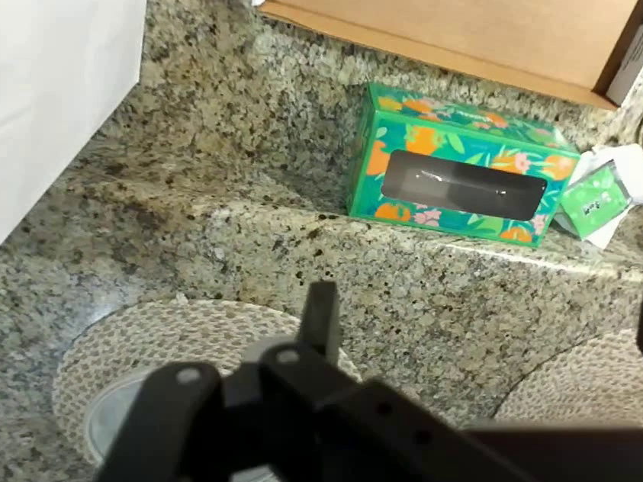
Relative to the camera, the spot at pixel [339, 27] sits at a depth of 56.1 cm.
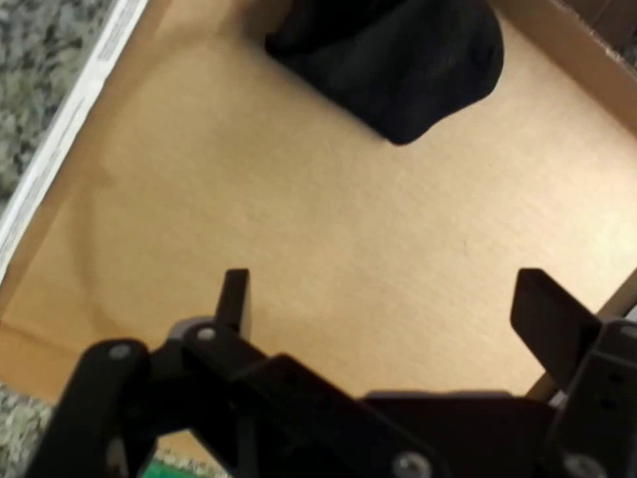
Relative to the camera, the spot at pixel [275, 368] sits at a depth of 9.4 cm.
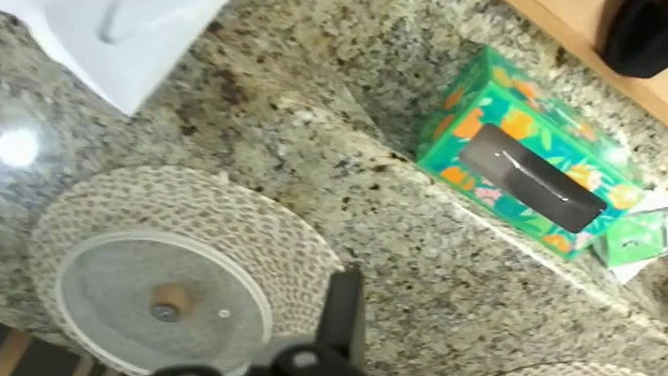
Relative to the camera, the spot at pixel [266, 68] sits at a depth of 67.0 cm.
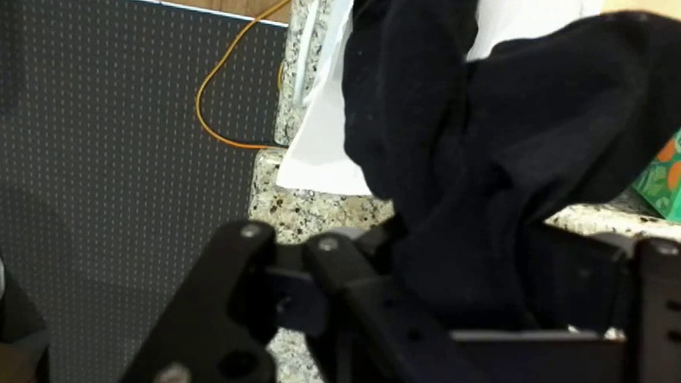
Relative to the camera, the spot at pixel [581, 368] sits at a depth of 8.9 cm.
